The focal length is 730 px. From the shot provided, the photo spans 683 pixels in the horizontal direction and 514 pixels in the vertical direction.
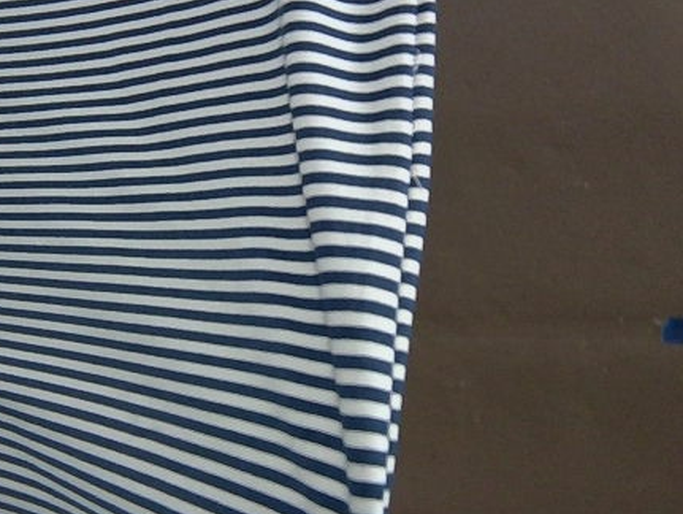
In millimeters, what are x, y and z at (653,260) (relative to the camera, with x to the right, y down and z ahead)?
(115, 1, 275)

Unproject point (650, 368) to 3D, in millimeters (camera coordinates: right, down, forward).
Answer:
(116, 42, 283)

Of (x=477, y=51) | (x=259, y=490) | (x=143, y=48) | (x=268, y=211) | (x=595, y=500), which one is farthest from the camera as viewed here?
(x=595, y=500)

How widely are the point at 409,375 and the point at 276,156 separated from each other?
0.131 metres

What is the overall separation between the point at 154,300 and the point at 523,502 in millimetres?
184

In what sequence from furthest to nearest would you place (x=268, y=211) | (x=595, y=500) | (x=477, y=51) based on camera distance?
(x=595, y=500), (x=477, y=51), (x=268, y=211)

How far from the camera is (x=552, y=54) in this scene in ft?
0.873

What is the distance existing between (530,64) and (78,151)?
0.528 ft

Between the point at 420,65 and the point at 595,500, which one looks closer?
the point at 420,65

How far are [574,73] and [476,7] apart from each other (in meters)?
0.043

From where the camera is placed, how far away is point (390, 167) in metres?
0.190

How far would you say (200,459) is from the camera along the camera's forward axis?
18.0 centimetres

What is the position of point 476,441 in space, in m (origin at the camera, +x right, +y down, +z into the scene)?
(0.054, 0.074, 0.301)

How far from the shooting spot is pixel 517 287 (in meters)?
0.285

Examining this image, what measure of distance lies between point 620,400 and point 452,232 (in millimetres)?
91

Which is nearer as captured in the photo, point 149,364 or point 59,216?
point 149,364

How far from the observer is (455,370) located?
0.971 ft

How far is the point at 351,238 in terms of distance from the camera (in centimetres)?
18.2

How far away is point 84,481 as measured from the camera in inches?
7.46

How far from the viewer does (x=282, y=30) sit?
0.665 feet

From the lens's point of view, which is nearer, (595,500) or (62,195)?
(62,195)

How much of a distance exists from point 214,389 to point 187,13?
0.387 feet

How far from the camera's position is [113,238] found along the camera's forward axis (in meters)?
0.208
